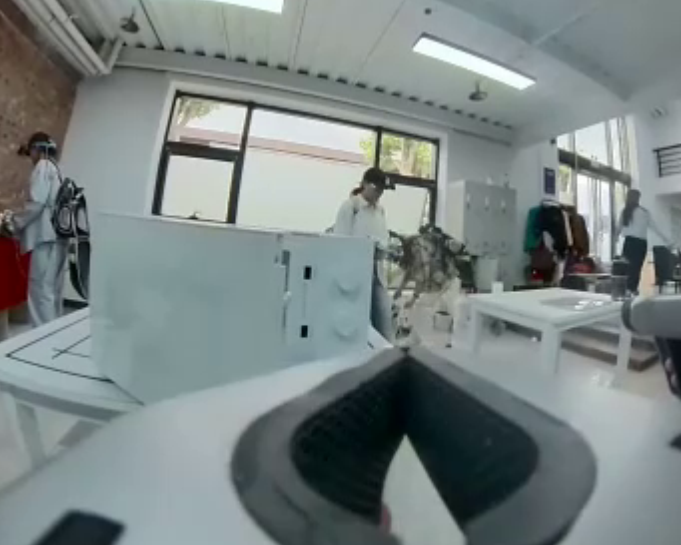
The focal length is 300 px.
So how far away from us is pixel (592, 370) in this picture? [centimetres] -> Pixel (592, 370) sits about 216.5 cm away.
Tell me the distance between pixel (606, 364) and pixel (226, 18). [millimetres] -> Around 4795 mm.
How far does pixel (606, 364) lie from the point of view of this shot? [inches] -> Depth: 87.2 in.
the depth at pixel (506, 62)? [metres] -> 2.203 m.
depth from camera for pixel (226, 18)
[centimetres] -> Maybe 209.9 cm.
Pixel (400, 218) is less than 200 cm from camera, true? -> nope
